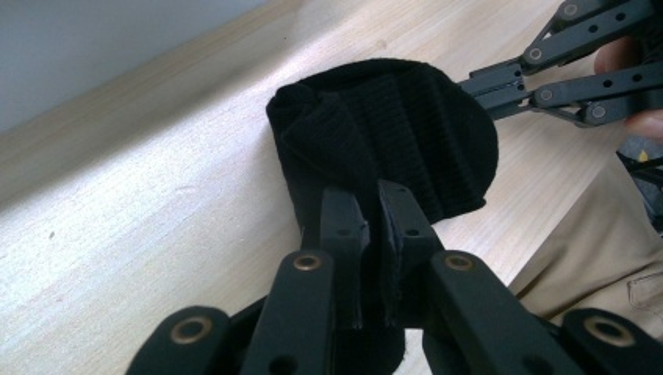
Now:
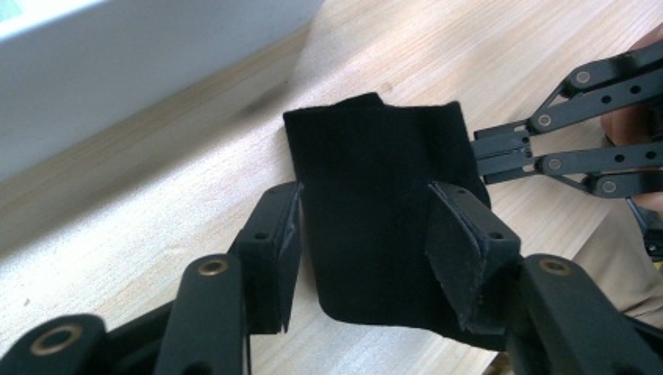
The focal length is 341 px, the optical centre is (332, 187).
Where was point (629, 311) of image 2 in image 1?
[631, 276]
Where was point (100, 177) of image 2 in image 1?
[115, 122]
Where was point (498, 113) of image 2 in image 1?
hidden
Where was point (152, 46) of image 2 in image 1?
out of view
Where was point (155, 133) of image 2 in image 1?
[165, 83]
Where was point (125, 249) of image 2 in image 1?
[140, 189]
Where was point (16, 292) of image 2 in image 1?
[42, 225]
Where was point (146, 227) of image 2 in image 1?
[158, 169]
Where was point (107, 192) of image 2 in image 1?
[121, 136]
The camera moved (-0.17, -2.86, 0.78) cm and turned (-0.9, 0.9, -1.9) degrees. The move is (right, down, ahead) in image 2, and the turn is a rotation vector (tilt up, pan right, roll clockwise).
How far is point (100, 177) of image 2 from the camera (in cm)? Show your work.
In image 1: (115, 122)
Lens distortion: small
Without the rotation = (115, 122) rotated by (0.9, -0.9, 1.9) degrees = (109, 108)
Shift in y = 108 - 177 = -69 px
Pixels from centre = 108 - 187 = -79 px
Depth = (focal length * move down - pixels from centre * move ahead) / shift = (341 * (-2.86) - (-79) * 0.78) / (-69) = (-975.26 - (-61.62)) / (-69) = -913.64 / (-69) = 13.2 cm
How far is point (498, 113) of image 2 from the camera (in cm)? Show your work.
In image 1: hidden, so can't triangulate
Estimated depth ~ 20.5 cm
